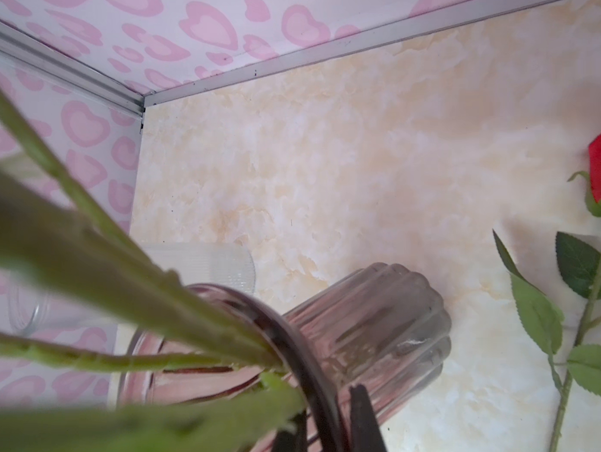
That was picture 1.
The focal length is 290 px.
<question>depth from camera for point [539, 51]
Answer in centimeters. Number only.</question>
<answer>22.7</answer>
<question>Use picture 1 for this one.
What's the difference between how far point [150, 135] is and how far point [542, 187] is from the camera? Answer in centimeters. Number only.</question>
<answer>32.5</answer>
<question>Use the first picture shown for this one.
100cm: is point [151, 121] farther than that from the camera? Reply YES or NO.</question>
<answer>NO.</answer>
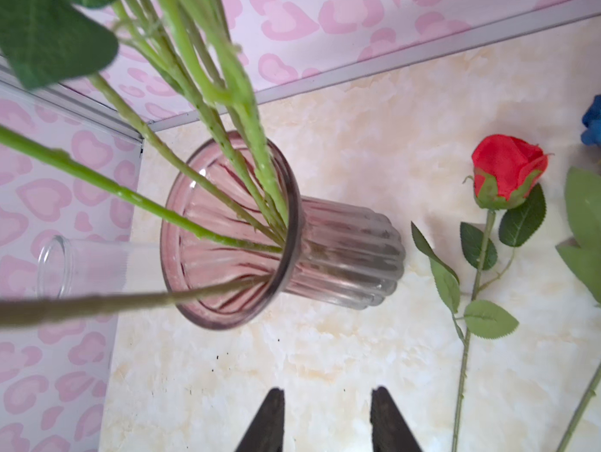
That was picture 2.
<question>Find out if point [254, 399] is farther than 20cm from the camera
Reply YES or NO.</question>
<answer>YES.</answer>
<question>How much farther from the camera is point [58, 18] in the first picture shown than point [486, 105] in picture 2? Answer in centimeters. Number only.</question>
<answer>13.8</answer>
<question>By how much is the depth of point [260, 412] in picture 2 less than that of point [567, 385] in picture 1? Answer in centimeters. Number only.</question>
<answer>10.1</answer>
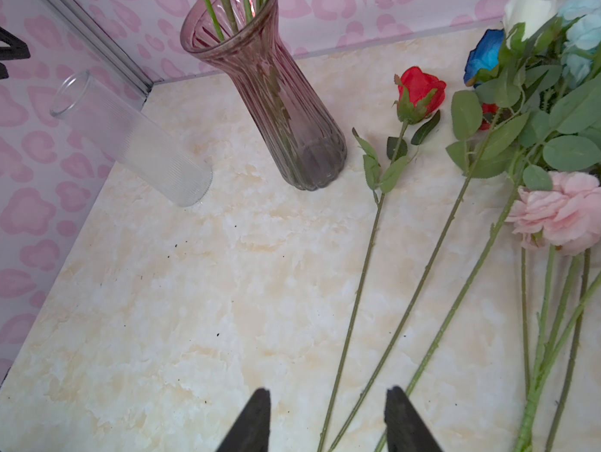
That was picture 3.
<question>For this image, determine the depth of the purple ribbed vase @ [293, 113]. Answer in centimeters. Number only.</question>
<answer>31.7</answer>
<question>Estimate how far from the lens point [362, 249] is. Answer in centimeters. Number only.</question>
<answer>35.1</answer>
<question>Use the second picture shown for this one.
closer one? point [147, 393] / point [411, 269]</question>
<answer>point [411, 269]</answer>
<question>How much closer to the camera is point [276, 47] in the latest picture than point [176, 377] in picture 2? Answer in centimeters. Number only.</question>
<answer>19.3</answer>
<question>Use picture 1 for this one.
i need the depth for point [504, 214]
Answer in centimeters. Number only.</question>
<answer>22.6</answer>
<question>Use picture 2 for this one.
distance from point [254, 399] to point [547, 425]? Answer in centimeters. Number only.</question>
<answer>31.7</answer>
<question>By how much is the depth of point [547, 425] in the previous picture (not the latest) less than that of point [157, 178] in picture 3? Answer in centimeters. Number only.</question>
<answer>24.7</answer>
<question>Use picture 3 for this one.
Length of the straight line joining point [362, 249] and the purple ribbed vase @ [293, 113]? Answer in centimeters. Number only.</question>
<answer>16.7</answer>
